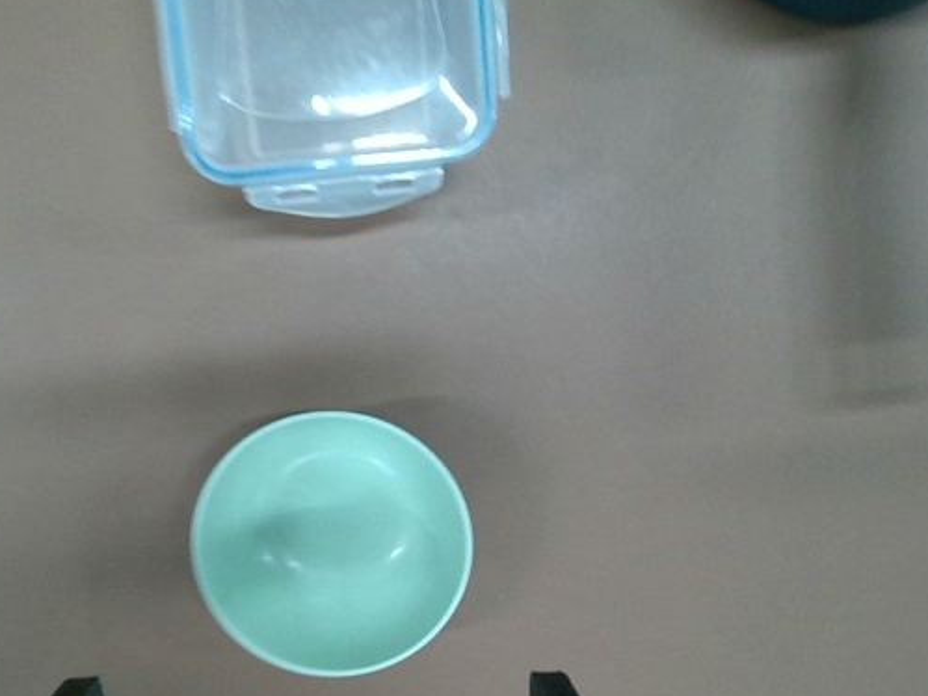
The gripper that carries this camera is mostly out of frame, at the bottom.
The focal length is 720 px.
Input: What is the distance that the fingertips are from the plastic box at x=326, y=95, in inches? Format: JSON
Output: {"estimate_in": 10.2}
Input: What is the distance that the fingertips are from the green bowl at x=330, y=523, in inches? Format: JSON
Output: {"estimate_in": 9.3}
